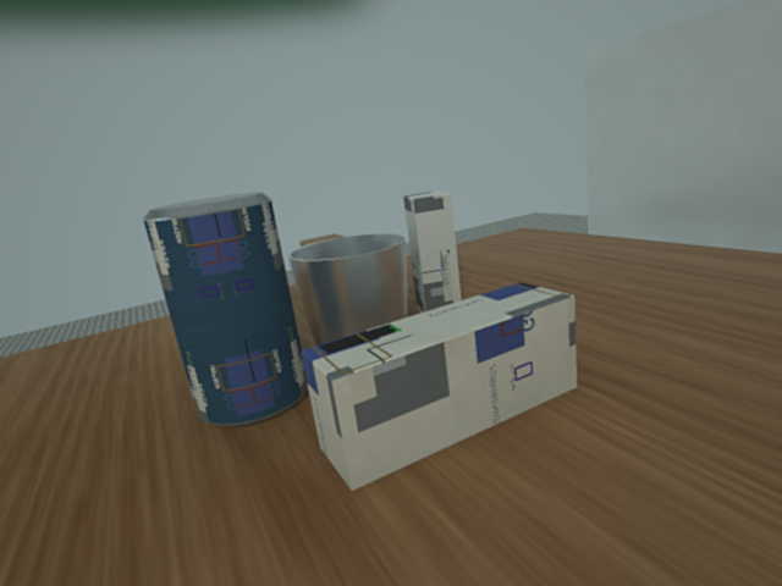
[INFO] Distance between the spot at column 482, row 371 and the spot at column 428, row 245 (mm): 161 millimetres
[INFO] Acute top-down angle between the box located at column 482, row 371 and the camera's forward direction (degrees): 64 deg
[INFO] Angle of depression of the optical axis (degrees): 16 deg
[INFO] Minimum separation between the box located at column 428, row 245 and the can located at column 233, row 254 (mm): 116 millimetres
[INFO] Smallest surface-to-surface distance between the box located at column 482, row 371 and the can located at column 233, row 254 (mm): 43 millimetres
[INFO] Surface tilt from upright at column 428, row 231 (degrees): 0 deg
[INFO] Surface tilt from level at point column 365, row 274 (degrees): 86 deg
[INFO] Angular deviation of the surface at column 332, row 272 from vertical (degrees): 3 deg
